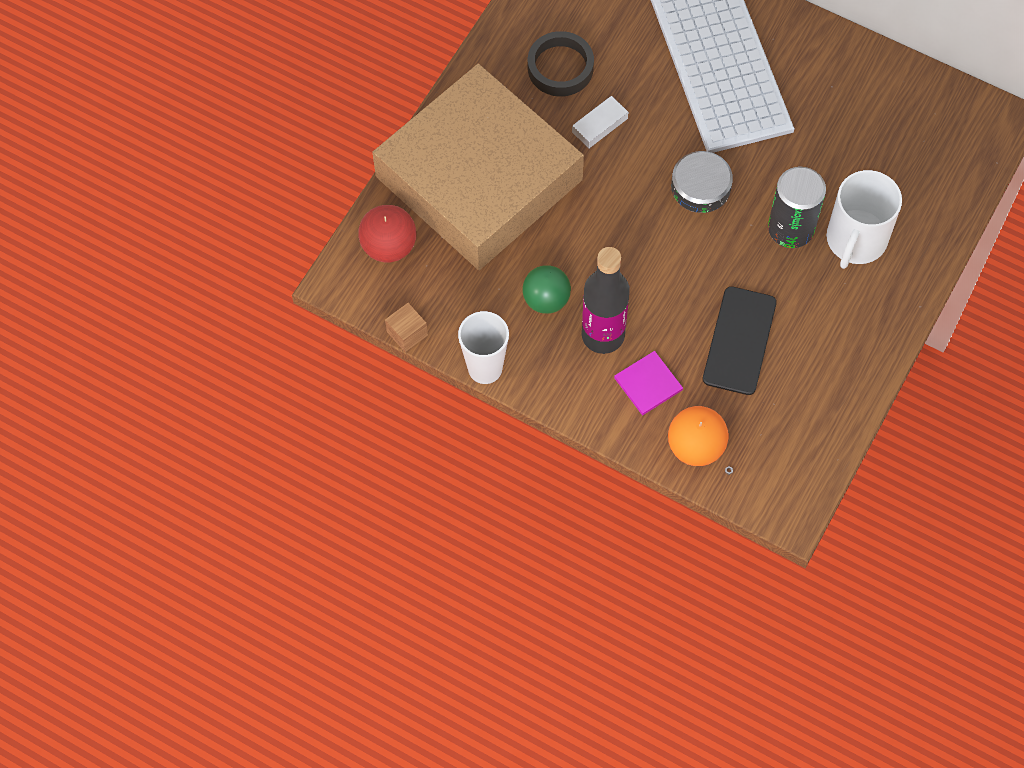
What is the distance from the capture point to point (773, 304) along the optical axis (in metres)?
2.743

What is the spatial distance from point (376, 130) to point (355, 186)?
0.423 feet

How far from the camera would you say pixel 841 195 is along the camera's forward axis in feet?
8.974

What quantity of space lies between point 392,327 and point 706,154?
1.690 ft

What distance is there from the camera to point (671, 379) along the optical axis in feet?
8.856

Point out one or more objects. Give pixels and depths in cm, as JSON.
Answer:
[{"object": "can", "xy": [701, 181], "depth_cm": 279.0}, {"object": "block", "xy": [600, 122], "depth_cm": 284.9}]

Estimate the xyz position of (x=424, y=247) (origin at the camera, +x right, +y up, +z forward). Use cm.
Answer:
(-12.3, 19.2, 279.2)

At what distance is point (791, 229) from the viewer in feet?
8.965

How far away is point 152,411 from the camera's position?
361.1cm

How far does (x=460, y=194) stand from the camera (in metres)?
2.743

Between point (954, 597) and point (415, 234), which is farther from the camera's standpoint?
point (954, 597)

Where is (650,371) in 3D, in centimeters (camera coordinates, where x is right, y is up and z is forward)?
(18.9, 1.7, 270.4)

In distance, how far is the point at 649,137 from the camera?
2.860 metres

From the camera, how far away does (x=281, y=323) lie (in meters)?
3.680

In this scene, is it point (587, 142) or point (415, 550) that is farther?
point (415, 550)

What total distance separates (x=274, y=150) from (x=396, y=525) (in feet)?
2.648

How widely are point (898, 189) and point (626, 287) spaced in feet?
1.353

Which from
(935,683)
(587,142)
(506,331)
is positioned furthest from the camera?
(935,683)
